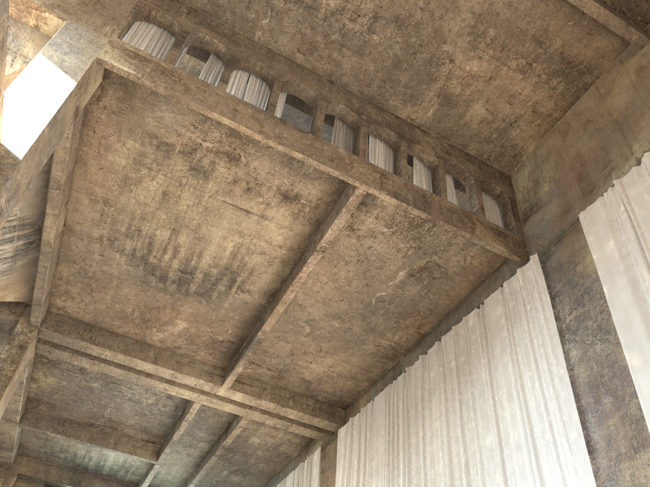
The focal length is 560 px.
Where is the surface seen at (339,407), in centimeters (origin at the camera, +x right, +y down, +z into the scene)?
(40, 461, 1545)

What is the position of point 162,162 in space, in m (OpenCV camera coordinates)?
(-2.92, -1.44, 10.38)

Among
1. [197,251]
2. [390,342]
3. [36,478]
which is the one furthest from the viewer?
[36,478]

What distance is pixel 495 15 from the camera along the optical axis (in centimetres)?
1050

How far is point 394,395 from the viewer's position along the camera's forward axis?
12828mm

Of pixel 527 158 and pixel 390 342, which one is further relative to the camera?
pixel 390 342

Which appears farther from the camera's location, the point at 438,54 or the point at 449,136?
the point at 449,136

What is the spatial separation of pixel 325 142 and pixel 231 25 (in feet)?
9.92

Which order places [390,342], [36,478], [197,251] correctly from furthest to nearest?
1. [36,478]
2. [390,342]
3. [197,251]

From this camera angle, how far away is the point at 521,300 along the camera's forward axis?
10.0m

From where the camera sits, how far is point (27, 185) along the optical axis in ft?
23.8

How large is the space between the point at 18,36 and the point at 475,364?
9244mm

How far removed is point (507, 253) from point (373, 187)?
2.84m

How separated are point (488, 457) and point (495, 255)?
405 cm

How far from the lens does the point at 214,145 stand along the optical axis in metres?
10.1

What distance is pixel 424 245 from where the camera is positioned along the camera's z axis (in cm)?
1121

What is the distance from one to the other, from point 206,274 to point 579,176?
7596 millimetres

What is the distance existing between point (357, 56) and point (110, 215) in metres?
5.65

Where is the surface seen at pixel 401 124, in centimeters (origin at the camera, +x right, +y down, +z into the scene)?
(154, -235, 1173)

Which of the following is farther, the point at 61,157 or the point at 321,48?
the point at 321,48

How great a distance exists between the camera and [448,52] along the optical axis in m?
11.0

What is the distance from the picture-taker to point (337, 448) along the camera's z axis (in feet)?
47.7

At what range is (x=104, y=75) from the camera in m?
9.37
